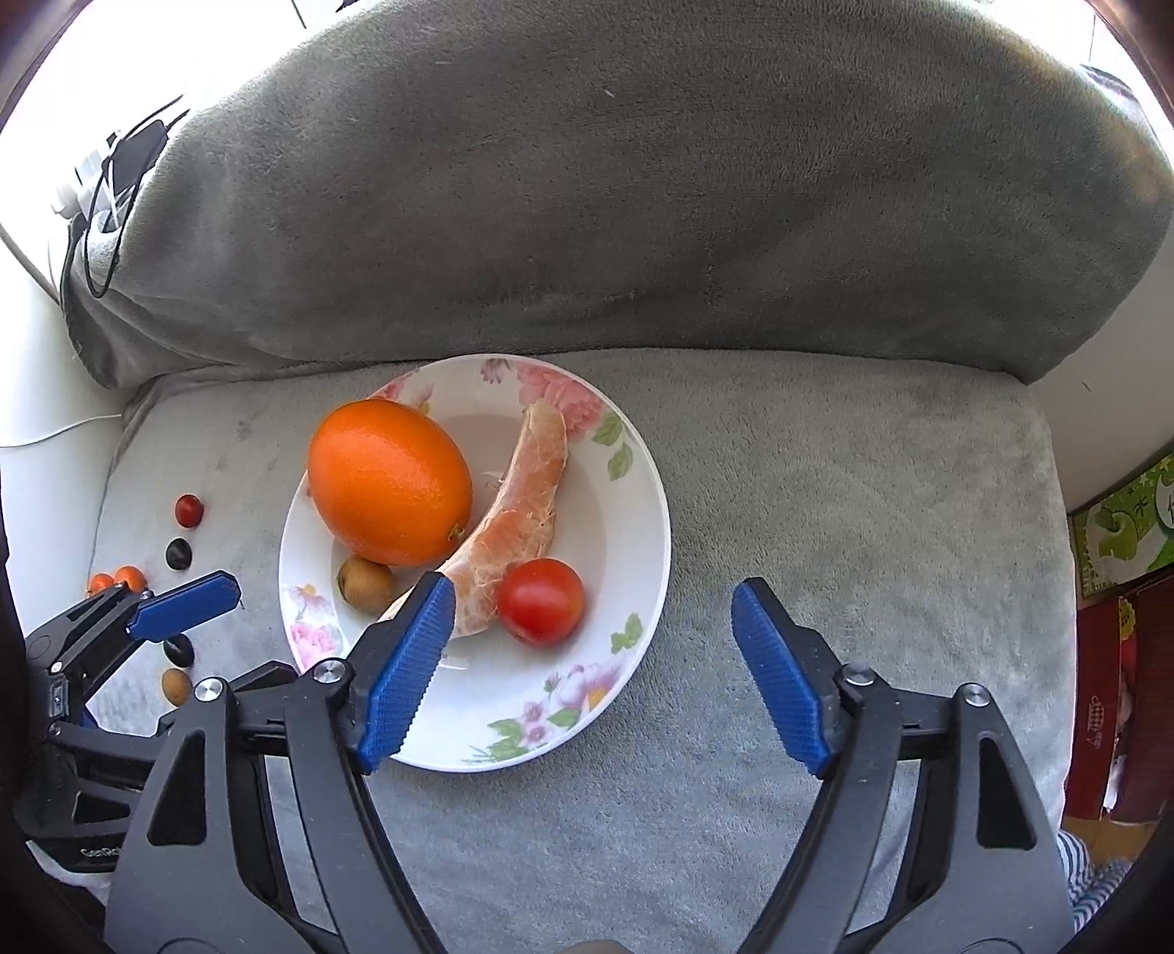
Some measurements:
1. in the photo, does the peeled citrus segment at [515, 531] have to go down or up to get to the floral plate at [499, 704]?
down
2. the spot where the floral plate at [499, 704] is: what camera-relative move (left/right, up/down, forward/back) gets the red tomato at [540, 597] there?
0.017 m to the left, then 0.045 m down, then 0.000 m forward
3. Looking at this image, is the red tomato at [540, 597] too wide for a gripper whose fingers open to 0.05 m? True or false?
false
